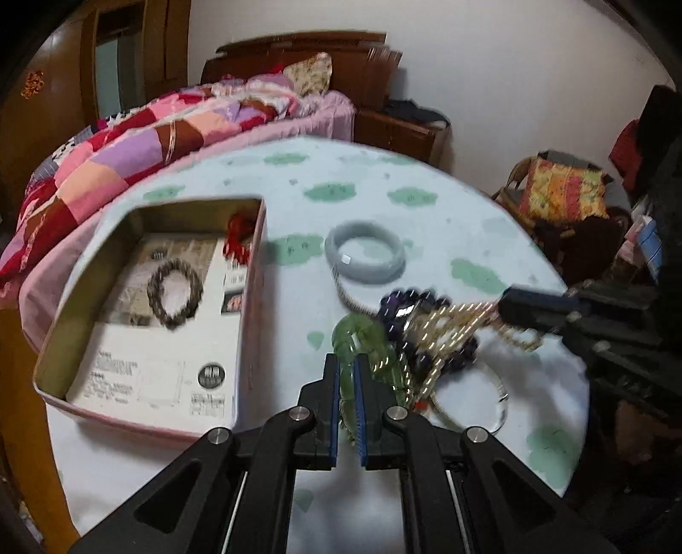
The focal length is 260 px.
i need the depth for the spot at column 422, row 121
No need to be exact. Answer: 127 cm
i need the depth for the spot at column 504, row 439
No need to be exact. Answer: 13 cm
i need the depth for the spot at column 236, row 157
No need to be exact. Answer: 35 cm
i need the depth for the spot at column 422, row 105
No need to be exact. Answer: 142 cm
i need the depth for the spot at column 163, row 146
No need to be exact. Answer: 63 cm
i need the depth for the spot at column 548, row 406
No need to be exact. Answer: 14 cm
